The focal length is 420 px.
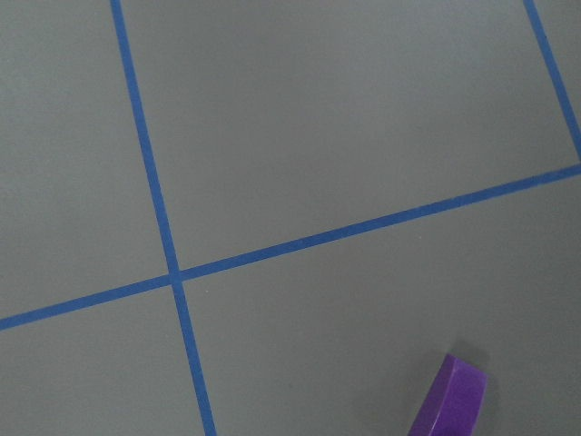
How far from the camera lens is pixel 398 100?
0.405 m

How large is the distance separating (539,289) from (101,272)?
1.320 ft

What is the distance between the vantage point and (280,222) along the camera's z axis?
0.394 metres

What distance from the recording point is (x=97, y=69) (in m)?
0.414

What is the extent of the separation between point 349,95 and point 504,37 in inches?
6.40

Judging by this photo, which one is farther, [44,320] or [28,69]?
[28,69]

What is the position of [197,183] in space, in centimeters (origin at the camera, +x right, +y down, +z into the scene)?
(-8.8, -3.5, 40.0)

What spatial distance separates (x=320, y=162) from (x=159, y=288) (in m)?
0.190

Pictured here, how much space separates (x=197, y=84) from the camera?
41.1 cm

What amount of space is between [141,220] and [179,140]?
0.276 feet

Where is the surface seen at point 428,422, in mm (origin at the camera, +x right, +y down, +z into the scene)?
(113, 166, 347)

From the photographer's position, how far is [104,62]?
0.415 m

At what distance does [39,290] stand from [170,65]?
9.67 inches

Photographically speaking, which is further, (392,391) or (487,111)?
(487,111)

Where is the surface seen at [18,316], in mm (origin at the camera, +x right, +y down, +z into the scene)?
(-251, 89, 388)

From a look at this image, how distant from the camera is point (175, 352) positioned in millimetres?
382

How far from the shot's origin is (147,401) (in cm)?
37.8

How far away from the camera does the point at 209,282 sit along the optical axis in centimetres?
38.9

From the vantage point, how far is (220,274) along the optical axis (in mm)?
390

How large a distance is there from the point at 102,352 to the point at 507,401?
0.366m
